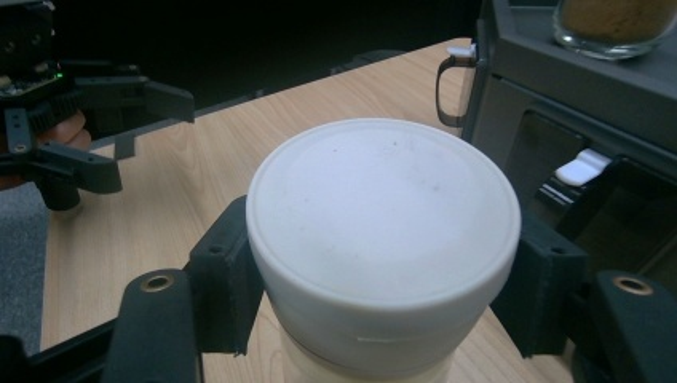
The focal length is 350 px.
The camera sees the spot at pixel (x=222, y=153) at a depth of 41 centimetres.
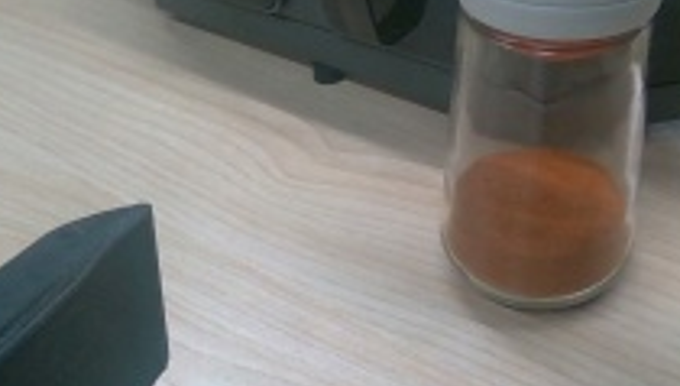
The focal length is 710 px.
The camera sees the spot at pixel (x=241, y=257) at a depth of 29 centimetres.
